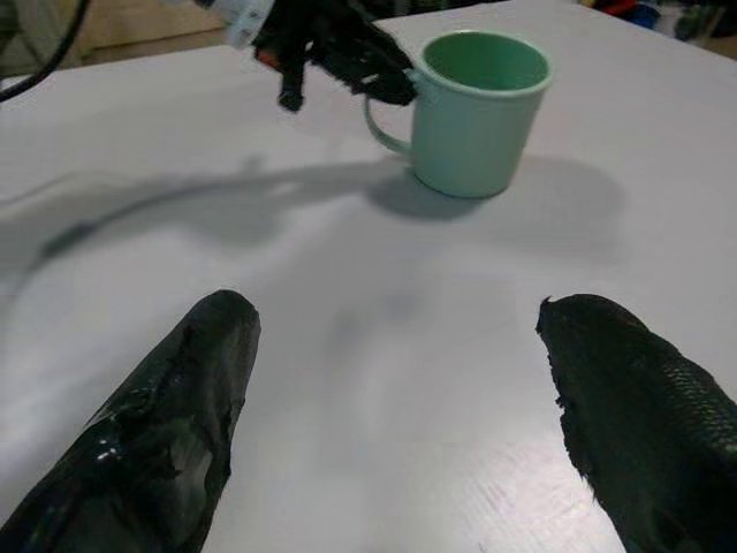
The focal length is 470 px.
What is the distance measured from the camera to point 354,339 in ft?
0.811

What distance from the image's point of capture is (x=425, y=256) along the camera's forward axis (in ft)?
0.947

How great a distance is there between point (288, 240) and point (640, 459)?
25.3 cm

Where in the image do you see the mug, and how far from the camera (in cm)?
(475, 114), 27.9 cm

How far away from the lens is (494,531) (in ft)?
0.612

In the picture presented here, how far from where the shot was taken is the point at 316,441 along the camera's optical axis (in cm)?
21.0

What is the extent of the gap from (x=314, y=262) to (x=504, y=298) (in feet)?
0.376

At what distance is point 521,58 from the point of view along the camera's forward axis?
0.311m

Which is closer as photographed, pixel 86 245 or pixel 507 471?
pixel 507 471

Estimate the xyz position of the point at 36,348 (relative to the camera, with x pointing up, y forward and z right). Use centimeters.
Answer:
(-3.9, 24.4, -17.6)

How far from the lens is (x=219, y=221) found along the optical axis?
310 mm

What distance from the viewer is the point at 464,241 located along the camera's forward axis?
0.297m

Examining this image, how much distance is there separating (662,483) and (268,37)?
0.270 m

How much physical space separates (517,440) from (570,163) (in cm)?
23.3

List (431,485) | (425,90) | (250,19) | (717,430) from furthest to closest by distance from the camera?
(425,90) → (250,19) → (431,485) → (717,430)

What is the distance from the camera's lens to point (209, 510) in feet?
0.237

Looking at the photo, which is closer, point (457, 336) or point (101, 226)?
point (457, 336)

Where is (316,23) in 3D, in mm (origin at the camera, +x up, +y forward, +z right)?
(140, 258, -30)
